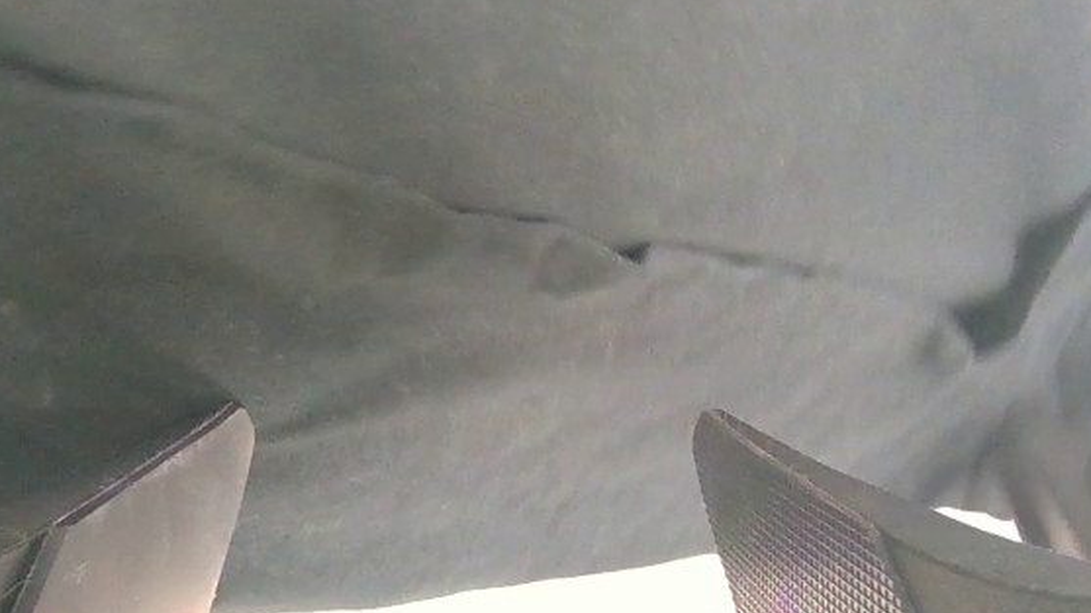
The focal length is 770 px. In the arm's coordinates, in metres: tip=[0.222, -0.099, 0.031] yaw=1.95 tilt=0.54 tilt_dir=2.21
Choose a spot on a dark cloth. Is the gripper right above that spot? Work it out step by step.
Dark cloth: pixel (482, 165)
Spot straight below the gripper: (432, 382)
Offset right in the picture ≈ 0.016 m
Offset up in the picture ≈ 0.042 m
Picture right, in the arm's axes = (cos(yaw), sin(yaw)) = (cos(1.95), sin(1.95)) = (-0.370, 0.929)
Picture up, in the arm's axes = (-sin(yaw), cos(yaw)) = (-0.929, -0.370)
Move = offset right * picture right + offset up * picture up = 0.016 * (-0.370, 0.929) + 0.042 * (-0.929, -0.370) = (-0.045, -0.001) m
Goal = tip + move = (0.222, -0.099) + (-0.045, -0.001) = (0.177, -0.100) m
Distance to move = sqrt((-0.045)^2 + (-0.001)^2) = 0.045 m
Lined up (within 0.02 m)? 0.045 >= 0.02, so no
